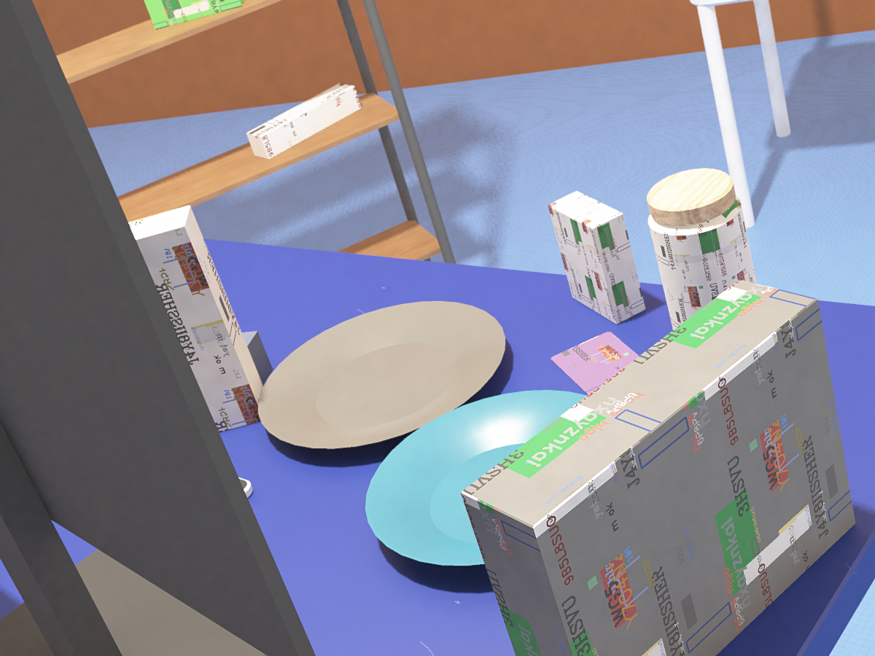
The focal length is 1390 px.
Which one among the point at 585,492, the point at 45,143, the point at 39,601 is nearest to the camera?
the point at 45,143

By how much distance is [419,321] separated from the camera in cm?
118.9

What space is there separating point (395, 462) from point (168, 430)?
0.400m

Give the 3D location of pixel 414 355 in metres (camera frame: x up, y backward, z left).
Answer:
(-0.023, -1.158, 0.019)

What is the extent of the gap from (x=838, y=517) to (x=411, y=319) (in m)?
0.467

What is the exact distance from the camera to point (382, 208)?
3098 mm

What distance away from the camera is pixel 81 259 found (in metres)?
0.582

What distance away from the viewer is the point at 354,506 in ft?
3.288

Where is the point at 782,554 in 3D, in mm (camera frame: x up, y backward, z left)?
(-130, -798, -199)

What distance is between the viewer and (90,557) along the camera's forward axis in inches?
40.25

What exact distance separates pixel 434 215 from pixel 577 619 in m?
1.566

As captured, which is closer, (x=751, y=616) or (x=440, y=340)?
(x=751, y=616)

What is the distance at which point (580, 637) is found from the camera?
0.701 m

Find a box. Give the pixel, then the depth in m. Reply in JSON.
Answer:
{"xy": [673, 490], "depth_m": 0.722}

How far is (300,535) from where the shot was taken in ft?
3.250

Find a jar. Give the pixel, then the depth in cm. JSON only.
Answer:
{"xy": [698, 239], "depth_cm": 96.5}

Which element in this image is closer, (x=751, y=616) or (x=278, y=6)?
(x=751, y=616)

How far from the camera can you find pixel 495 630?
0.849 meters

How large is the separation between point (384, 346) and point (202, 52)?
2.925m
